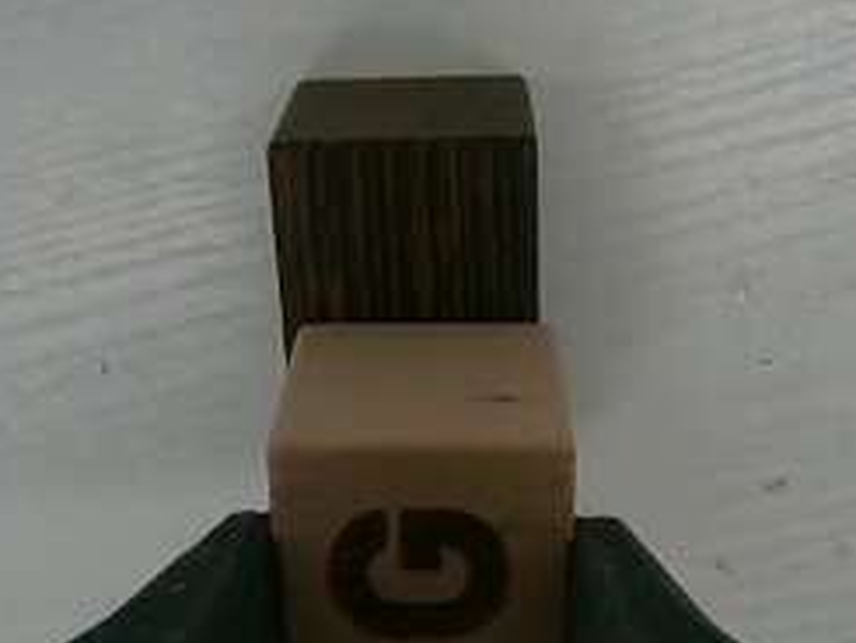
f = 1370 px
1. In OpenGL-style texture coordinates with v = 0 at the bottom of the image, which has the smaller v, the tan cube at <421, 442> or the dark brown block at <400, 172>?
The tan cube.
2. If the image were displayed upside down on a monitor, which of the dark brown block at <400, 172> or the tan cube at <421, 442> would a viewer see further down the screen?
The dark brown block.
